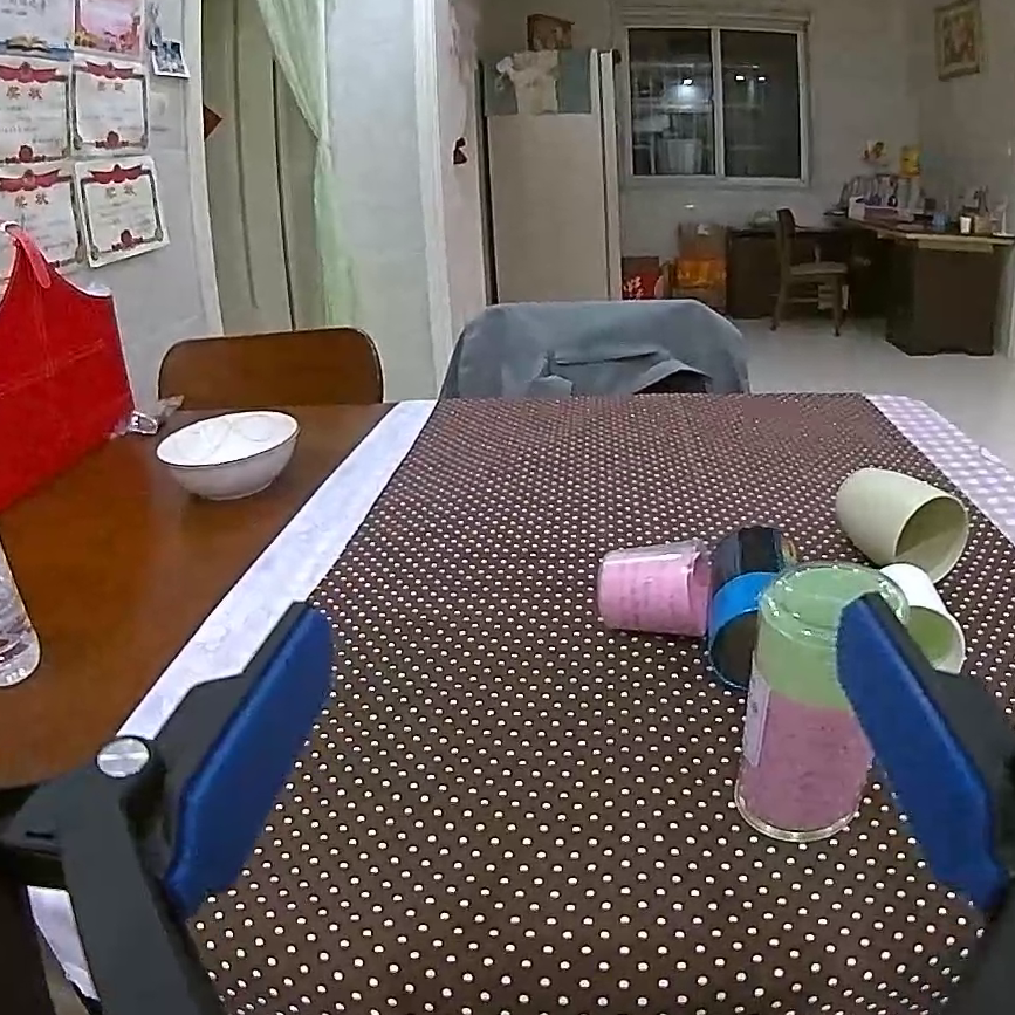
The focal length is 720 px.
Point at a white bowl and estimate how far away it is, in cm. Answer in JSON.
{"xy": [207, 463], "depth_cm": 75.0}
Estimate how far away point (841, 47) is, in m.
4.79
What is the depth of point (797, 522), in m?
0.64
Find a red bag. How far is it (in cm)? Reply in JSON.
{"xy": [38, 384], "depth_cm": 75.2}
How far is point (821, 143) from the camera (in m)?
5.05
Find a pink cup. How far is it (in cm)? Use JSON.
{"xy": [656, 590], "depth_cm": 46.0}
